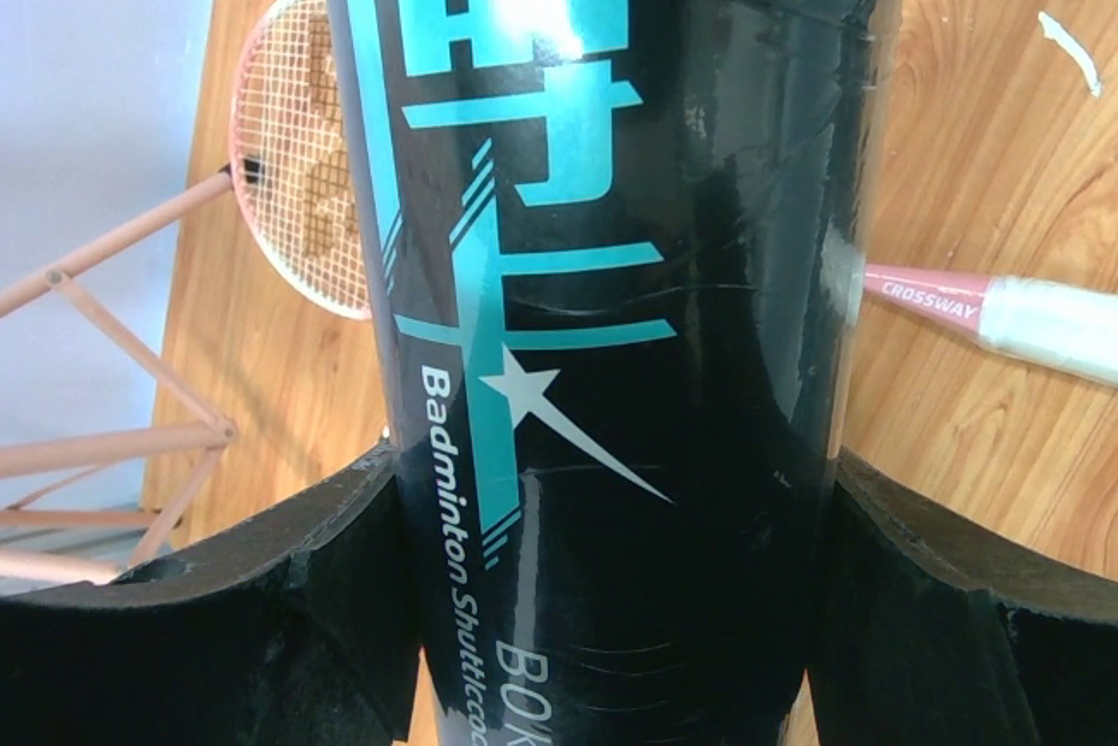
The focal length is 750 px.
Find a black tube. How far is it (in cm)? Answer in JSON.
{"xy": [614, 73], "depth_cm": 6.3}
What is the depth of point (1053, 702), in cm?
5.5
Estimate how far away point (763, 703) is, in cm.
10.0
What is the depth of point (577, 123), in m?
0.064
